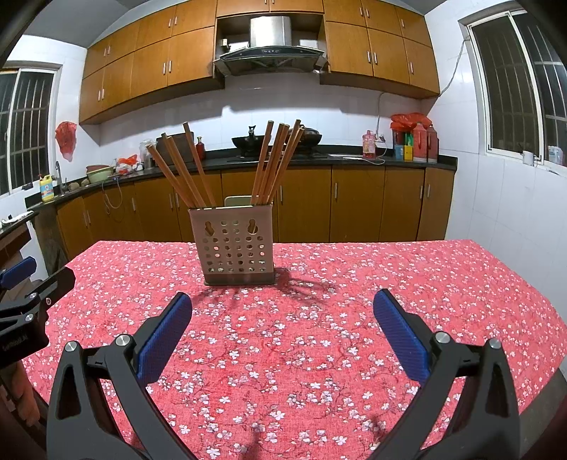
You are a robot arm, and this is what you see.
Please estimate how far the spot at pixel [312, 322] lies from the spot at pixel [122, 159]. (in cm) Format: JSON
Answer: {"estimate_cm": 244.0}
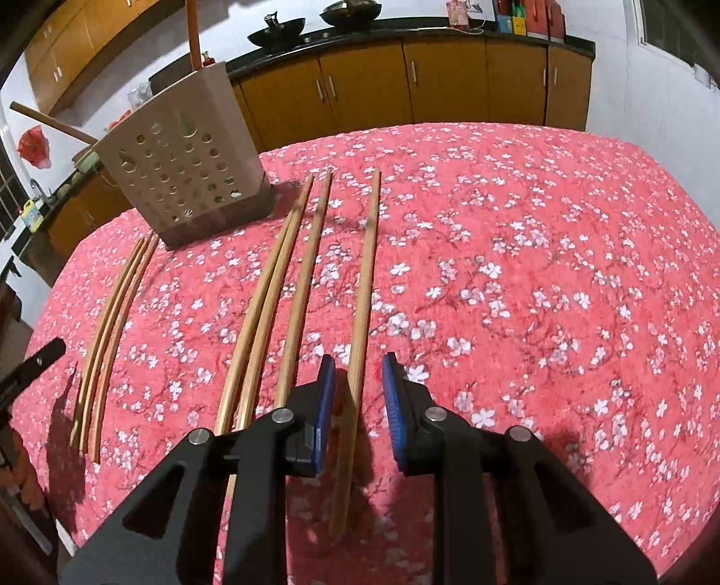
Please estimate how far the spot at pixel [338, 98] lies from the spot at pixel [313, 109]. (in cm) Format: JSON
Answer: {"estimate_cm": 12.8}
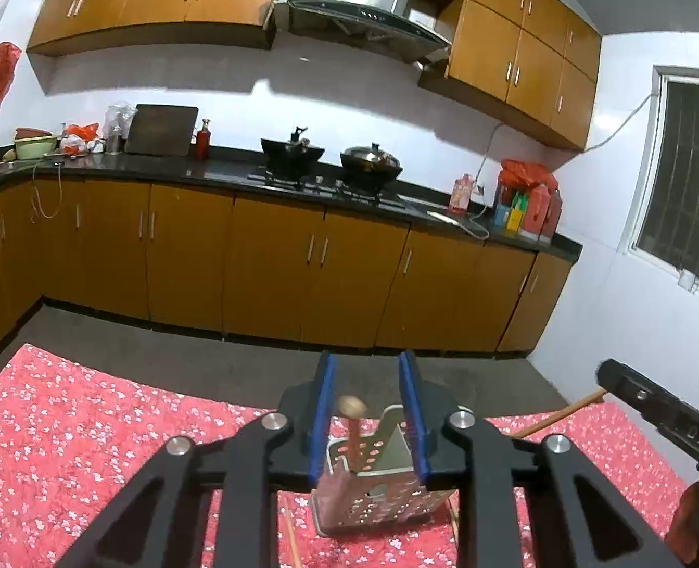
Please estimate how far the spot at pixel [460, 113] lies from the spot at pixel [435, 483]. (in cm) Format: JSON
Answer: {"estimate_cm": 211.1}
